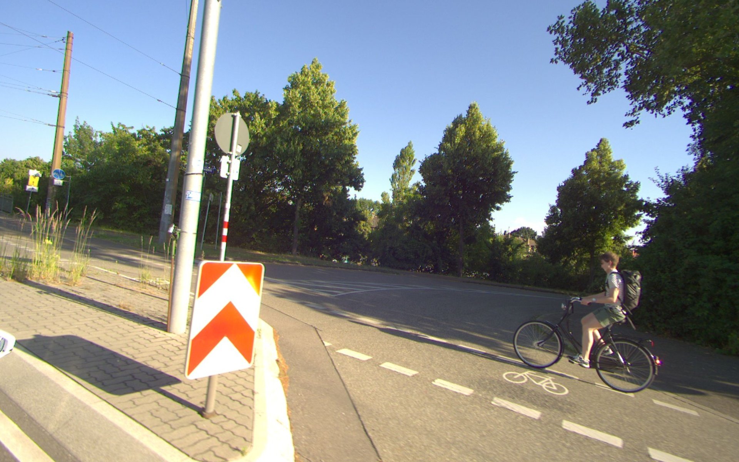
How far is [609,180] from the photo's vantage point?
29.5 metres

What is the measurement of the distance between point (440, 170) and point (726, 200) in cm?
1911

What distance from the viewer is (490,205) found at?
1174 inches

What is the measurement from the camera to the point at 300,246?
29.8 meters

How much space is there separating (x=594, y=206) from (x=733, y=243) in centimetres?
2174

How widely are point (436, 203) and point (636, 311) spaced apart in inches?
825

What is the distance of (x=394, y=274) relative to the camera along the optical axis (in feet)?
74.1

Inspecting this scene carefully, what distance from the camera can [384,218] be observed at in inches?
1323

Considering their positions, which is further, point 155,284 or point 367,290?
point 367,290

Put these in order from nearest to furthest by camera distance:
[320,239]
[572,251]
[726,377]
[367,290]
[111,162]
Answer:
[726,377]
[367,290]
[111,162]
[572,251]
[320,239]

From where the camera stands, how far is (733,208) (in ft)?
32.9

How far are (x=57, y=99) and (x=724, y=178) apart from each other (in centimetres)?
3335

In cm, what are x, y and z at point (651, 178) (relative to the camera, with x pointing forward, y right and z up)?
(1111, 819, 176)

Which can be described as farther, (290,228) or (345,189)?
(345,189)

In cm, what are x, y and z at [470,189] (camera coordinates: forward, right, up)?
(2685, 699, 352)

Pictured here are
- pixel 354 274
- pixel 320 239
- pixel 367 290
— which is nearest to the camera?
pixel 367 290

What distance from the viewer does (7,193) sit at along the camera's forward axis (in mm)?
28345

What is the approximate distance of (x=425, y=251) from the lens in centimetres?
2631

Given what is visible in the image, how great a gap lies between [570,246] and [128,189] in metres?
31.9

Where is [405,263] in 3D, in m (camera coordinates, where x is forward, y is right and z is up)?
(26.60, 2.38, -1.48)

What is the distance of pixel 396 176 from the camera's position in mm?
39902

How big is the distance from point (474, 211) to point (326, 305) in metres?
22.4

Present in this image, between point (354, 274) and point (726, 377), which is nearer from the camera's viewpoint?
point (726, 377)
